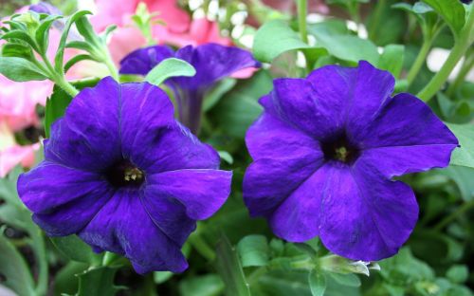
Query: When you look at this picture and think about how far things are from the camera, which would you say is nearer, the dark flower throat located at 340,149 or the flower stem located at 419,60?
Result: The dark flower throat
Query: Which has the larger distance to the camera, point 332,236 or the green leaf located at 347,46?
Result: The green leaf located at 347,46
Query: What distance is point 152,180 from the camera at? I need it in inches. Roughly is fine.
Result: Around 10 in
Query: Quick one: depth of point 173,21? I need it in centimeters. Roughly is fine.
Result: Around 35 cm
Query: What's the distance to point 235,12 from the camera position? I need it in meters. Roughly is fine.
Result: Around 0.38 m
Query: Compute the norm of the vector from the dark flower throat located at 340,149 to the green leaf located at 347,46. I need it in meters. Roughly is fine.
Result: Around 0.05 m
